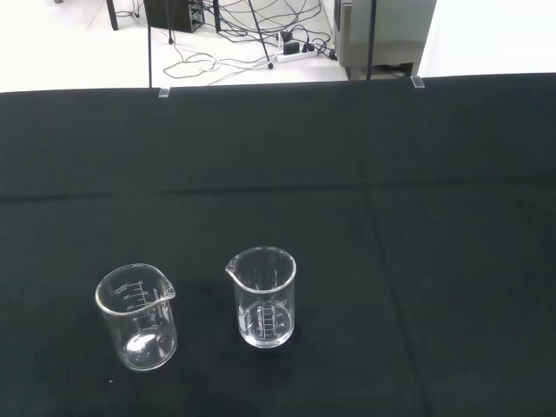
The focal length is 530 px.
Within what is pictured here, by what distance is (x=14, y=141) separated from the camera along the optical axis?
0.913 metres

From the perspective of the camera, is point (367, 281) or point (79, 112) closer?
point (367, 281)

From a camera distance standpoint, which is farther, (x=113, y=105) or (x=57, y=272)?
(x=113, y=105)

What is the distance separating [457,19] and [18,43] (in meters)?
2.153

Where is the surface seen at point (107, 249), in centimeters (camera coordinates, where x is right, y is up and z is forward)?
(-23.0, -5.4, 70.9)

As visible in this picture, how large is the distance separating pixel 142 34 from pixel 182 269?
244.7 cm

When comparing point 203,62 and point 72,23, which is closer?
point 203,62

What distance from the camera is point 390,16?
2170mm

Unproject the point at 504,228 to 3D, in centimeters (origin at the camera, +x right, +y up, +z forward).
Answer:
(30.5, -2.7, 72.9)

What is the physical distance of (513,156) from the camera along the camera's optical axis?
0.857 meters

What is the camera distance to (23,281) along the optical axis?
66.8 cm

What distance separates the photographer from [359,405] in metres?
0.535

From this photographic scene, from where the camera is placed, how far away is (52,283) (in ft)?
2.181

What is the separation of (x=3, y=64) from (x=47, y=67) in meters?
0.228

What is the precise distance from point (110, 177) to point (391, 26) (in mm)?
1698

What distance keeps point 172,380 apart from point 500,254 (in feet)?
1.436

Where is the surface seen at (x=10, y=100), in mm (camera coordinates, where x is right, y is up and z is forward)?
(-514, 208, 1022)

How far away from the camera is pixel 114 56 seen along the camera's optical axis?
8.627 feet

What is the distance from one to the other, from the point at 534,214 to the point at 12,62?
2.570 metres

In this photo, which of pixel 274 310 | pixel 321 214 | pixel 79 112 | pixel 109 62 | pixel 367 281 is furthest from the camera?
pixel 109 62

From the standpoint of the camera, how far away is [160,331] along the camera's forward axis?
548 mm

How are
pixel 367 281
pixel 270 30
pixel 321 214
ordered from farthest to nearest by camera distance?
pixel 270 30 > pixel 321 214 > pixel 367 281

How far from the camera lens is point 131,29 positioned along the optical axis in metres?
2.876
